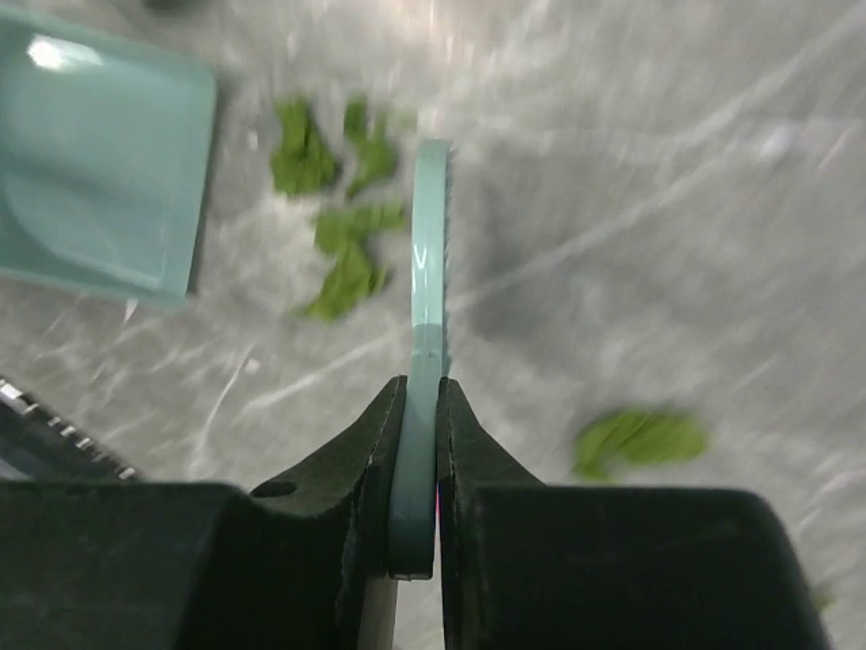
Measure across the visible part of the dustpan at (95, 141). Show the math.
Real size ≈ 15.6 cm
Edges: (75, 288), (110, 37)
Size in pixels = √((110 - 75)² + (288 - 37)²) = 253 px
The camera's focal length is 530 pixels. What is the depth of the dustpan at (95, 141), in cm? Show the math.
Distance = focal length · real size / size in pixels = 530 · 15.6 / 253 = 32.7 cm
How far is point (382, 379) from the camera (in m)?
0.344
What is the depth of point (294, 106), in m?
0.296
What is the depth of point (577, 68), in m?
0.275
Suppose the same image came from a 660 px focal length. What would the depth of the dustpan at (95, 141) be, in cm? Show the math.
Distance = focal length · real size / size in pixels = 660 · 15.6 / 253 = 40.7 cm
